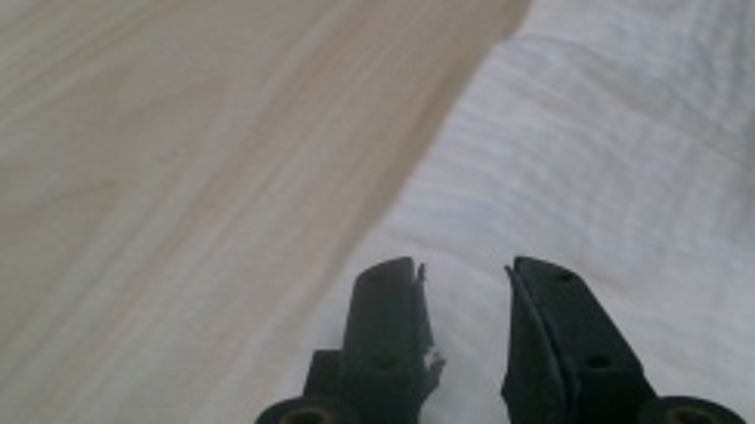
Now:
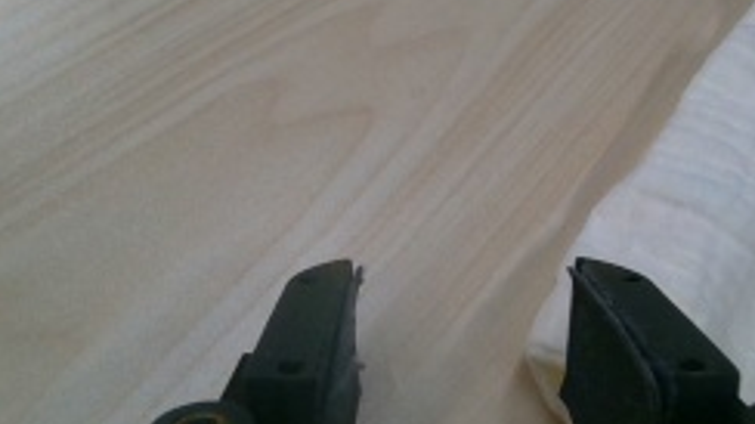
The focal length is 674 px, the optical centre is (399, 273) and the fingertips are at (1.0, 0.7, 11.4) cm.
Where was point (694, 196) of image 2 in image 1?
[441, 232]
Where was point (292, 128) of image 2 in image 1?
[22, 218]
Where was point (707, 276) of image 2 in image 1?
[451, 318]
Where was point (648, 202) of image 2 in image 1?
[397, 243]
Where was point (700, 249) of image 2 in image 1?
[446, 289]
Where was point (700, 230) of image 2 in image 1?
[446, 269]
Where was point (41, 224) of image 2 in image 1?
out of view
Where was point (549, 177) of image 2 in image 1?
[311, 227]
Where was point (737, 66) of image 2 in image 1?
[498, 85]
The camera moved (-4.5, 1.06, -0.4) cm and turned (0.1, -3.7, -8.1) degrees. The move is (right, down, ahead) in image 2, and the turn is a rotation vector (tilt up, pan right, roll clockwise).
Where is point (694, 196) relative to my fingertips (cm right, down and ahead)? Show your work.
Same point in image 1: (441, 232)
Lens distortion: small
Without the rotation = (441, 232) rotated by (-0.1, 3.7, 8.1) degrees = (490, 242)
Disparity in x = 490 - 694 = -204 px
Pixels from centre = 490 - 399 = 91 px
Depth = (focal length · move right - pixels from centre · move ahead) / disparity = (674 · (-4.5) - 91 · (-0.4)) / (-204) = (-3033 - (-36.4)) / (-204) = -2996.6 / (-204) = 14.7 cm
Right of the camera = (x - centre x) · depth / focal length = (694 - 399) · 14.7 / 674 = 6.4 cm
Down from the camera = (y - centre y) · depth / focal length = (196 - 273) · 14.7 / 674 = -1.7 cm
From the fingertips = (right, down, depth) - fingertips = (6.4, -1.7, 14.7) - (1.0, 0.7, 11.4) = (5.4, -2.4, 3.3) cm
Is that point where the fingertips would close? no
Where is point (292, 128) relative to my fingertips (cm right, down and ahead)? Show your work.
Same point in image 1: (22, 218)
Lens distortion: small
Without the rotation = (22, 218) rotated by (-0.1, 3.7, 8.1) degrees = (88, 173)
Disparity in x = 88 - 292 = -204 px
Pixels from centre = 88 - 399 = -311 px
Depth = (focal length · move right - pixels from centre · move ahead) / disparity = (674 · (-4.5) - (-311) · (-0.4)) / (-204) = (-3033 - 124.4) / (-204) = -3157.4 / (-204) = 15.5 cm
Right of the camera = (x - centre x) · depth / focal length = (292 - 399) · 15.5 / 674 = -2.5 cm
Down from the camera = (y - centre y) · depth / focal length = (128 - 273) · 15.5 / 674 = -3.3 cm
From the fingertips = (right, down, depth) - fingertips = (-2.5, -3.3, 15.5) - (1.0, 0.7, 11.4) = (-3.5, -4.0, 4.1) cm
Is that point where the fingertips would close? no
